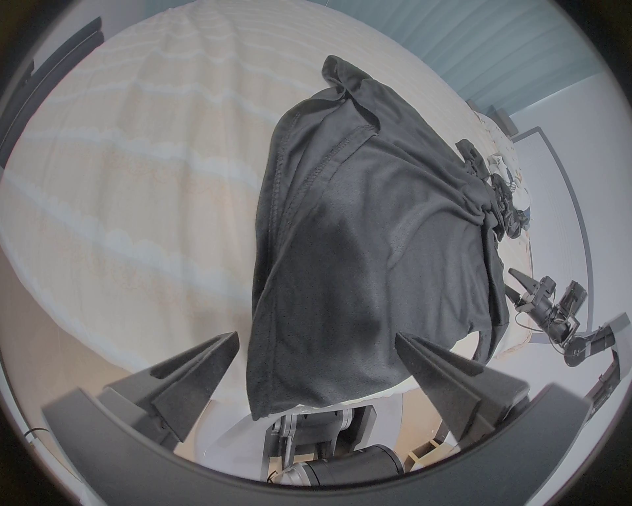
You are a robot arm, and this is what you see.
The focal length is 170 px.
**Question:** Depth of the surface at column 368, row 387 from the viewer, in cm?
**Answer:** 11.6 cm

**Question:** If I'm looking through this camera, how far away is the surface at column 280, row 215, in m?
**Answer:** 0.112 m

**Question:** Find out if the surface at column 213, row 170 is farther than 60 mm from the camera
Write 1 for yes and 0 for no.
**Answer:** 1

